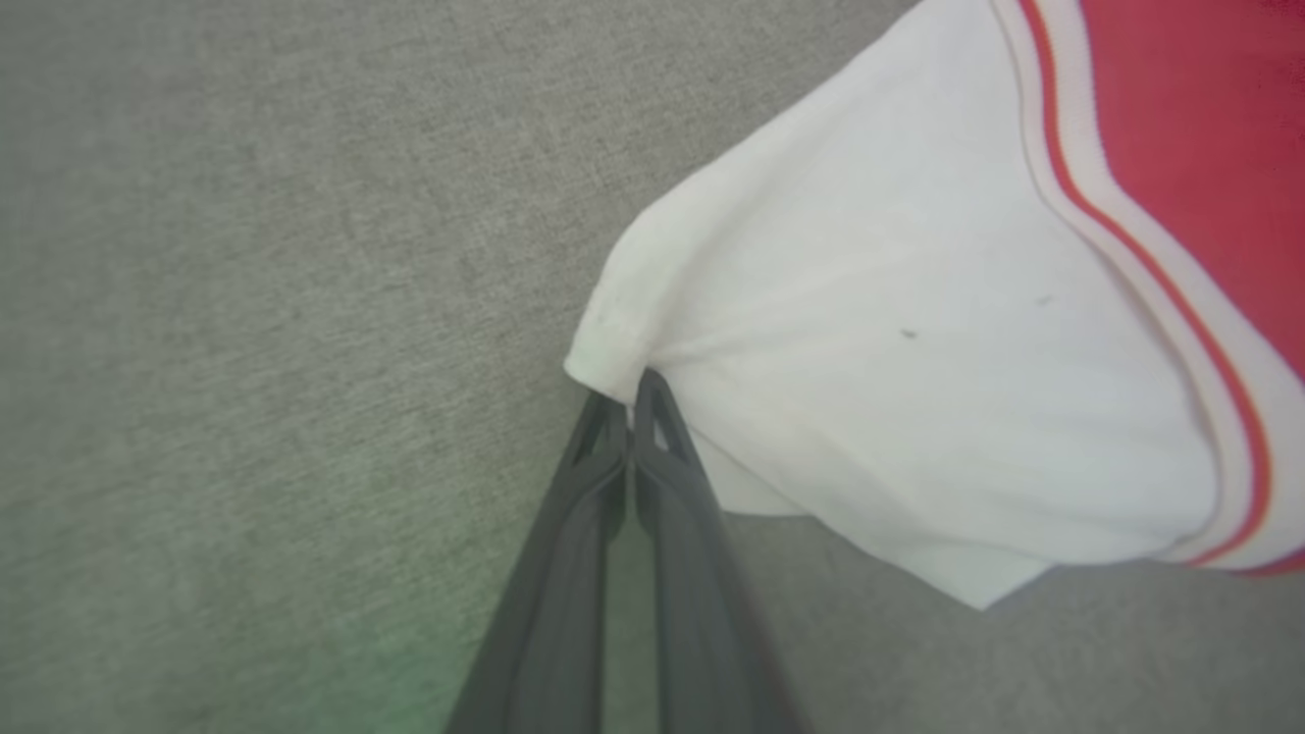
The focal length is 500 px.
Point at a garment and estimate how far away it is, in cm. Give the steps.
Pixel: (944, 388)
Edges: (771, 122), (1005, 595)
Size in the image = √((1005 − 771)² + (595 − 122)²) = 528 px
Actual size ≈ 11.3 cm
Depth = focal length × actual size / size in the image = 500 × 11.3 / 528 = 10.7 cm
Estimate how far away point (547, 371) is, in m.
0.100
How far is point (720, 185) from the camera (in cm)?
10.7
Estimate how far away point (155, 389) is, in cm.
9.5
